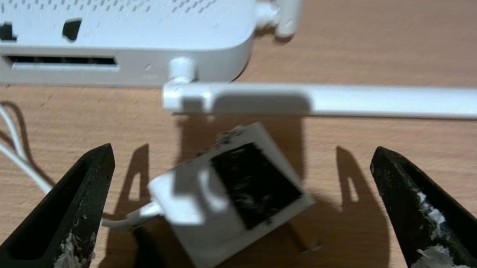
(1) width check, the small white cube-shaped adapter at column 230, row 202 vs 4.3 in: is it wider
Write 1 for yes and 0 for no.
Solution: 0
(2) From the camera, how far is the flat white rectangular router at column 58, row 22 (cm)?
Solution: 15 cm.
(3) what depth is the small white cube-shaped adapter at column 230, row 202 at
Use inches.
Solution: 5 in.
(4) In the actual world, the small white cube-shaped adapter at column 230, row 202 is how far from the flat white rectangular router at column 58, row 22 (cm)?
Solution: 11 cm.
